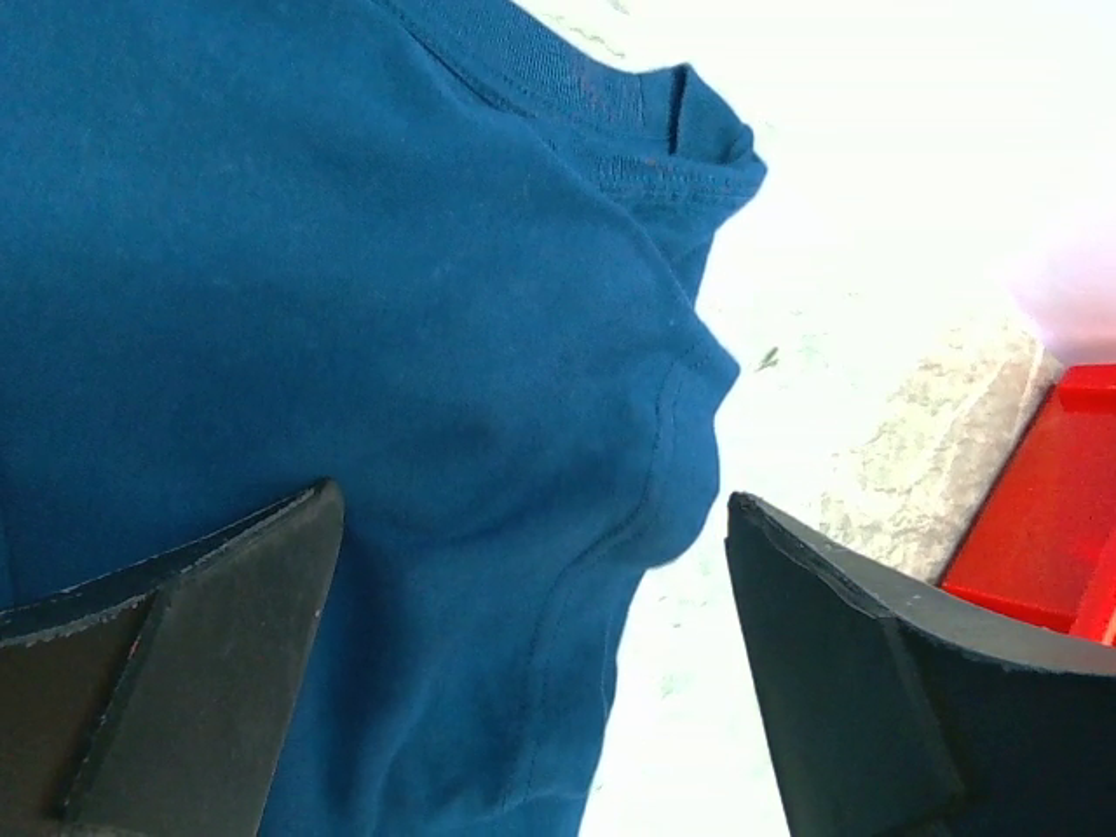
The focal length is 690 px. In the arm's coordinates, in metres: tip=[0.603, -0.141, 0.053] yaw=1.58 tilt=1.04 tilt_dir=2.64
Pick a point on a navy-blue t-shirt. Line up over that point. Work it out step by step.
Navy-blue t-shirt: pixel (377, 244)
Where the gripper would land: (489, 496)
Offset right in the image: about -0.029 m
Offset up in the image: about 0.054 m
Image right, in the arm's axes = (cos(yaw), sin(yaw)) = (cos(1.58), sin(1.58)) = (-0.009, 1.000)
Image up, in the arm's axes = (-sin(yaw), cos(yaw)) = (-1.000, -0.009)
Move = offset right * image right + offset up * image up = -0.029 * (-0.009, 1.000) + 0.054 * (-1.000, -0.009) = (-0.054, -0.029) m
Goal = tip + move = (0.603, -0.141) + (-0.054, -0.029) = (0.549, -0.170) m
Length of the move = sqrt((-0.054)^2 + (-0.029)^2) = 0.061 m
Lined up before the move (within 0.02 m)? 0.061 >= 0.02, so no
